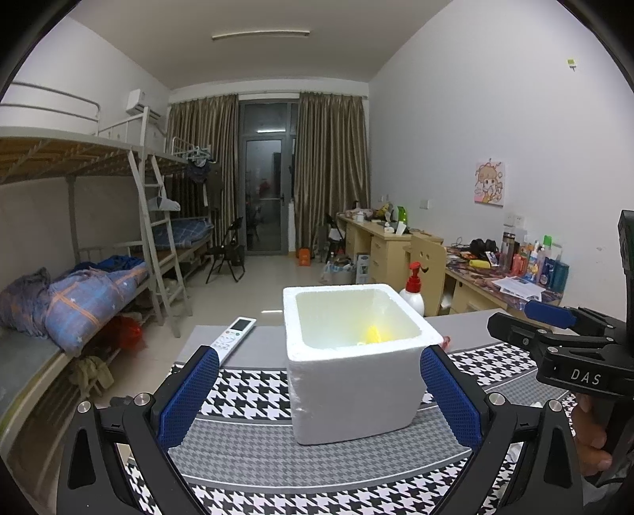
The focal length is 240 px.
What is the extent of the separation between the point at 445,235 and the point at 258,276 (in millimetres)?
2229

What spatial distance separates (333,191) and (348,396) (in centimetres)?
371.7

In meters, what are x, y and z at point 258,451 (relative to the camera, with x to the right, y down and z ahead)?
(-0.080, 0.231, 0.253)

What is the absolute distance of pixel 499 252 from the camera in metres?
1.175

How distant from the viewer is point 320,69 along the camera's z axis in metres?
2.766

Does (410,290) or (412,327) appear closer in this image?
(412,327)

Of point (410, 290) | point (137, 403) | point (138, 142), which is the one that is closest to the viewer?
point (137, 403)

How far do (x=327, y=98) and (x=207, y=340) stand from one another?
13.136 ft

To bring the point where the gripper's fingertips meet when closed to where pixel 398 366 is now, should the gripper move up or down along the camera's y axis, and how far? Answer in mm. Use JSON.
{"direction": "down", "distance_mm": 61}

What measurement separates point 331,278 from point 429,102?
2190 millimetres

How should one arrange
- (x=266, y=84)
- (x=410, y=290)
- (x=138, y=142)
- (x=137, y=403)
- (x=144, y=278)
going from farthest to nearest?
(x=266, y=84) → (x=138, y=142) → (x=144, y=278) → (x=410, y=290) → (x=137, y=403)

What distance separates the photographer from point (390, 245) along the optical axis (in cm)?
184.5

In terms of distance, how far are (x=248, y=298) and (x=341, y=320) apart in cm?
218.4

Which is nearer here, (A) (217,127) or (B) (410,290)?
(B) (410,290)

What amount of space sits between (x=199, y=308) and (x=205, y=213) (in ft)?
6.223

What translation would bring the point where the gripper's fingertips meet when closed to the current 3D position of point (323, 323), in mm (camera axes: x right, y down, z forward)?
(8, 40, 254)

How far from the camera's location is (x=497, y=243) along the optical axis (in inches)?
50.96

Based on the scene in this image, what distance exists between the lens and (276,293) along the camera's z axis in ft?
8.436

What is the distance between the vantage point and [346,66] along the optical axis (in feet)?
8.643

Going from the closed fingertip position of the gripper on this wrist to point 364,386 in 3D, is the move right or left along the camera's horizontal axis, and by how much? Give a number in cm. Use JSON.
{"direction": "right", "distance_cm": 4.9}

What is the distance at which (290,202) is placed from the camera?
379.4cm

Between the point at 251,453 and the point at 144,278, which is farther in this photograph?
the point at 144,278

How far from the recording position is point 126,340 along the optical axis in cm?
127.6

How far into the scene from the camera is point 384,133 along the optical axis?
2.891 metres

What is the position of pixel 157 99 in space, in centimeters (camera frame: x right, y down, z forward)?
(-249.7, -272.8, 237.9)

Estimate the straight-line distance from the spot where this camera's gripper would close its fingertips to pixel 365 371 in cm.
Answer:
12.6

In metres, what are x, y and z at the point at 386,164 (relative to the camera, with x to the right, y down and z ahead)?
(0.919, -1.526, 3.003)
